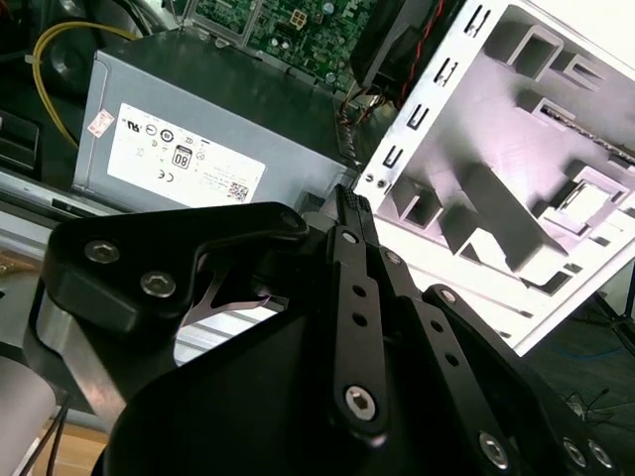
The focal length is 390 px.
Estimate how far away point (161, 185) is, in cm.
21.7
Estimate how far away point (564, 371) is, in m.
1.818
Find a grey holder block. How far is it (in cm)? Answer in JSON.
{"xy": [528, 49], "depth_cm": 29.9}
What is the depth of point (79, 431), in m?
0.789
